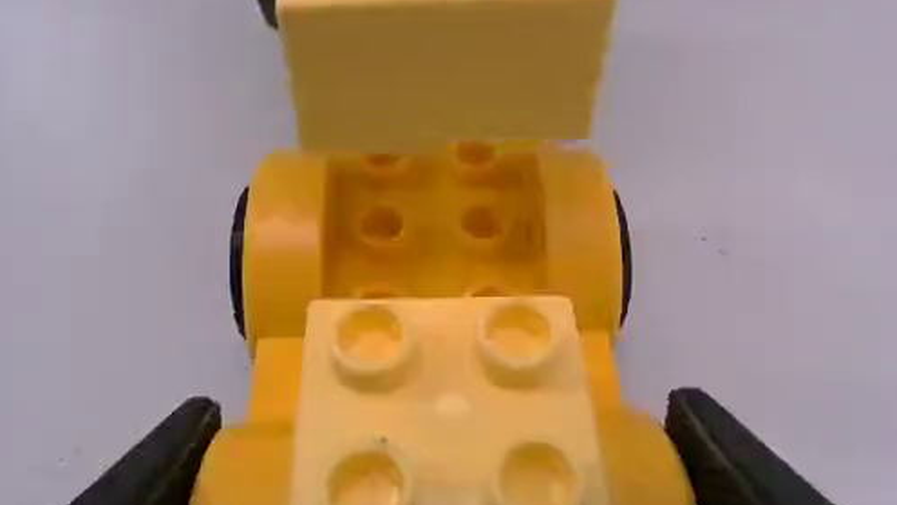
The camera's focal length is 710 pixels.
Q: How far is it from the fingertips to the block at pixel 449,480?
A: ~0.024m
